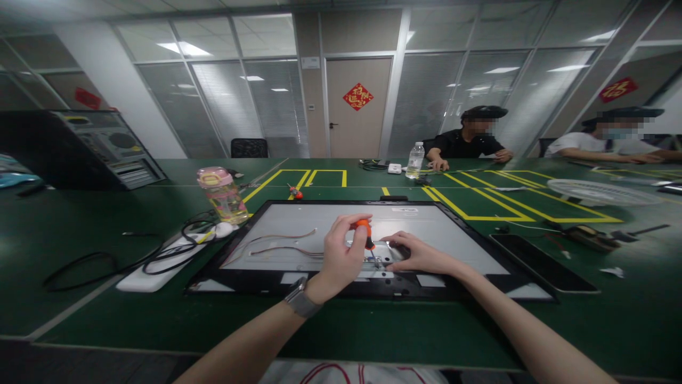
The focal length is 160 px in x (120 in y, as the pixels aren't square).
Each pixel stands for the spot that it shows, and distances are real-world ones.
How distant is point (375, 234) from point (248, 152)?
2047 mm

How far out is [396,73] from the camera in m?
2.354

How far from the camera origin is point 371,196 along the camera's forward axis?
2.061ft

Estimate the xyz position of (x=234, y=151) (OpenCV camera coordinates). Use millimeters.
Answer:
(-1214, -538, 1955)

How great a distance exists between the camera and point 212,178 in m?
0.382

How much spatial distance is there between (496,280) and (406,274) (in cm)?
16.5

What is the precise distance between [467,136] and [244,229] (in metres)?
1.810

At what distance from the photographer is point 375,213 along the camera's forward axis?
1.712 ft

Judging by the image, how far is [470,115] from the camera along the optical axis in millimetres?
1285

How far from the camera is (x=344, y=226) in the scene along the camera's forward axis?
0.236 meters

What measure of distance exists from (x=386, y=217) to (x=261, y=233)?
0.358m

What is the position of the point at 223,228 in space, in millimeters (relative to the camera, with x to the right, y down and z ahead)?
(-303, 153, 440)

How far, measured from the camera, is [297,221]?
0.478 metres

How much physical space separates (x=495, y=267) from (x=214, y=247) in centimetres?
61.3

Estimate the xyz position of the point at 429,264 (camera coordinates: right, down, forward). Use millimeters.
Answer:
(166, 186, 291)

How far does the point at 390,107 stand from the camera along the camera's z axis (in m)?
2.692

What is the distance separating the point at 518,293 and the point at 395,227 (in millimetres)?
246

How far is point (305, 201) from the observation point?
605 millimetres
